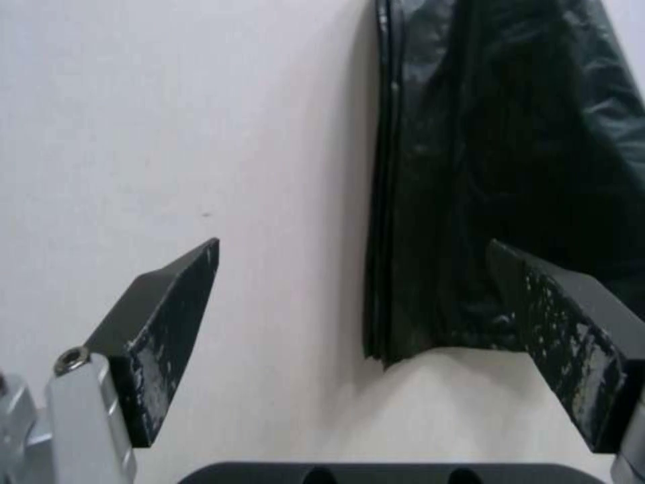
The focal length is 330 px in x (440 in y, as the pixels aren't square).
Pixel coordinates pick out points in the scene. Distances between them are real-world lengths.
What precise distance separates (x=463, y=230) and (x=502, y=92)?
10.8 centimetres

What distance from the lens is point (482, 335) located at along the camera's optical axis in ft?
1.237

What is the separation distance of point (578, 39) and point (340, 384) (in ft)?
1.198

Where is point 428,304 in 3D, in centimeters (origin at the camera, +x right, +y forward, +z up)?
(11.3, 35.5, -4.8)

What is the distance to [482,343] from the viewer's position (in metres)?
0.380

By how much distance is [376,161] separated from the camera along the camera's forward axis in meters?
0.308

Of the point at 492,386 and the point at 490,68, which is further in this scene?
the point at 492,386

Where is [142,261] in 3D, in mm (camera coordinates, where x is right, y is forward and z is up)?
(-189, 339, -13)

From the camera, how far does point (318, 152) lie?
347mm

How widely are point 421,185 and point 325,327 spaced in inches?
6.28

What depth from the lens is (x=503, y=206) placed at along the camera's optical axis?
341mm

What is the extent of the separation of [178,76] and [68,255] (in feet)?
0.574

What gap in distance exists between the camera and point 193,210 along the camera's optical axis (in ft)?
1.113

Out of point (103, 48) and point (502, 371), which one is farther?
point (502, 371)

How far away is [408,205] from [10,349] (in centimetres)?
41.8

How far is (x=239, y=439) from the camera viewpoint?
1.259 ft

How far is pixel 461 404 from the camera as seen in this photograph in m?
0.421

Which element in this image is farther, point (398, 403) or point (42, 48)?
point (398, 403)

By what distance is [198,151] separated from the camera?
331 millimetres

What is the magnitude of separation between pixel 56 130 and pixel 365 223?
1.034 ft

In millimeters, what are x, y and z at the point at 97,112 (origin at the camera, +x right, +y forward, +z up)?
(-219, 313, 96)
